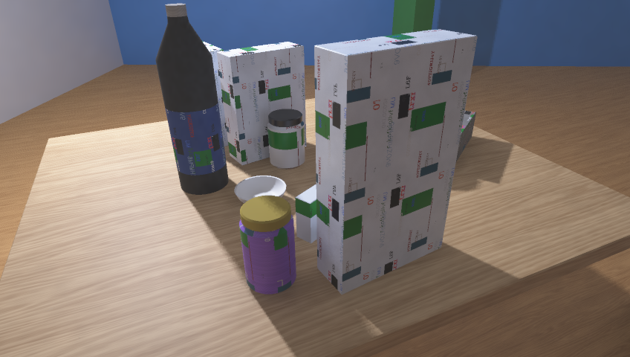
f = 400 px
> depth of the bottle seen at [191, 105]
Answer in a sentence.
The distance from the camera to the bottle seen at [191, 105] comes out to 648 mm.
> distance from camera to pixel [249, 86]? Tell me briefly.
Pixel [249, 86] has a depth from the camera of 765 mm.
> Guess how far the box seen at [386, 149] is from the lens. Answer in a sentence.
The camera depth at the box seen at [386, 149] is 442 mm.
> Depth reading at the jar seen at [286, 138]? Tell me briefly.
The jar seen at [286, 138] sits 770 mm from the camera.
> Find the distance between pixel [249, 86] and the bottle seen at [191, 105]. Answer in a sentence.
The real-world distance between pixel [249, 86] and the bottle seen at [191, 105] is approximately 150 mm.
